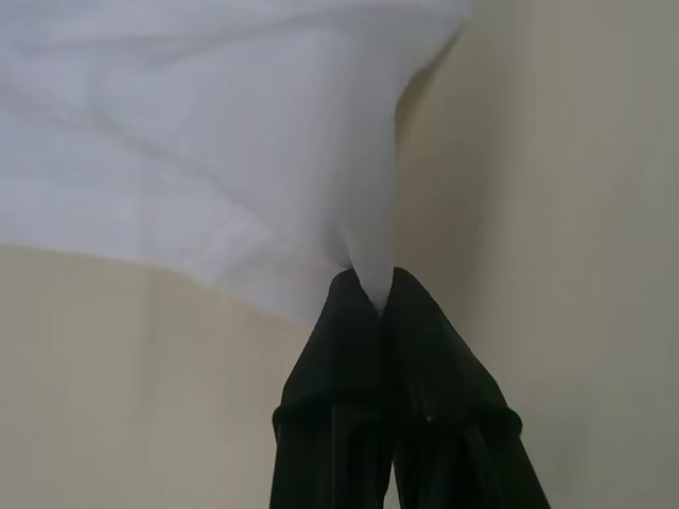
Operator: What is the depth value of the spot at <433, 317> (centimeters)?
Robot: 6.9 centimeters
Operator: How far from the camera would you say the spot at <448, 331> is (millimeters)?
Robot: 68 millimeters
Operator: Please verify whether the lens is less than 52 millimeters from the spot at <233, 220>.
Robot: no
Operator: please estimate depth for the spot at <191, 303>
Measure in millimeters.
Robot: 133 millimeters
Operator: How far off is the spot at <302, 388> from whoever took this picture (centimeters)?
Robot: 6.4 centimeters
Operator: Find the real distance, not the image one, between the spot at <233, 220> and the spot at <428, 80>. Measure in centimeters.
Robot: 6.8 centimeters
